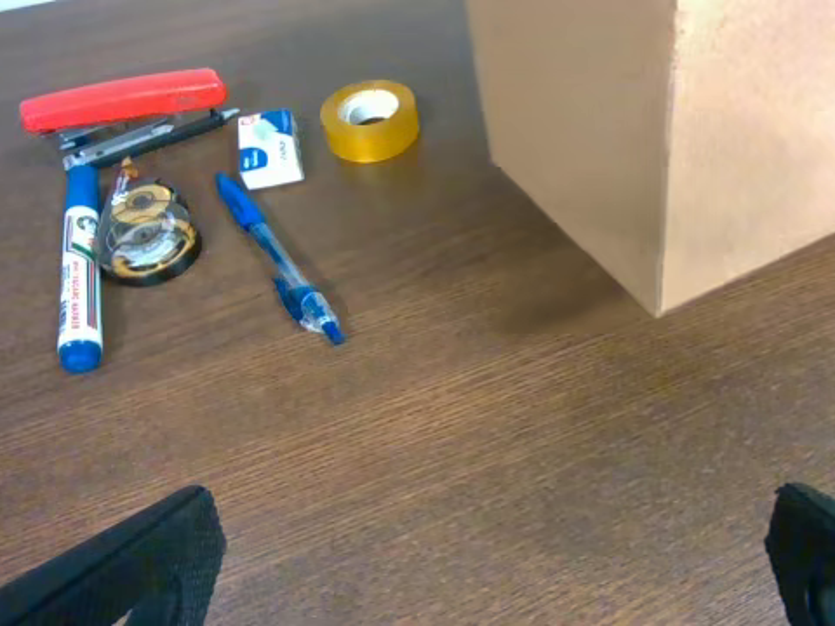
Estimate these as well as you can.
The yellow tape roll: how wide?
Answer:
Around 53 millimeters across.
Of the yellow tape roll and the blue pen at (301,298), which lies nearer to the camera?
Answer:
Going with the blue pen.
